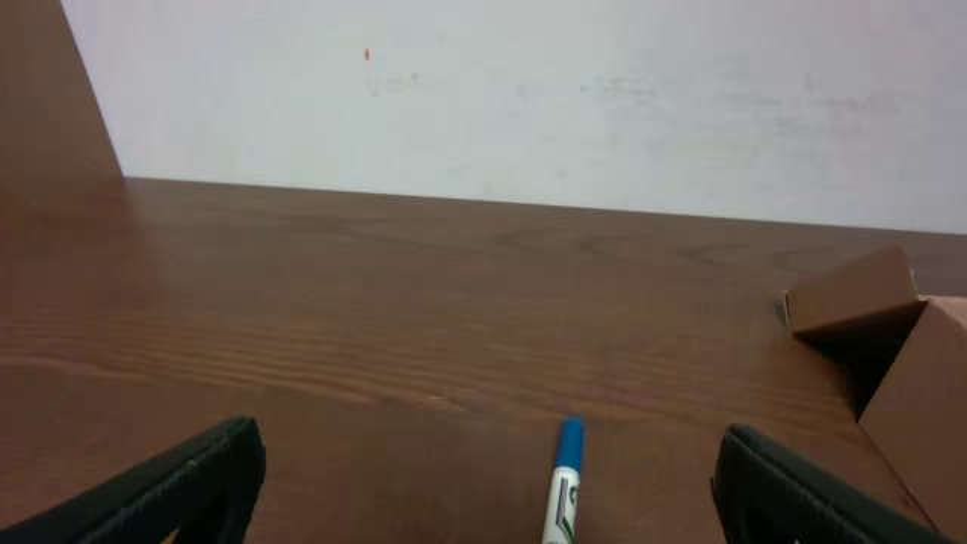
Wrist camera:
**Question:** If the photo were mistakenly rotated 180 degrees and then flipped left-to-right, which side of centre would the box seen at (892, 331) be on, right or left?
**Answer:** right

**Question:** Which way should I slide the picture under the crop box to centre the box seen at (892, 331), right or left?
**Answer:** left

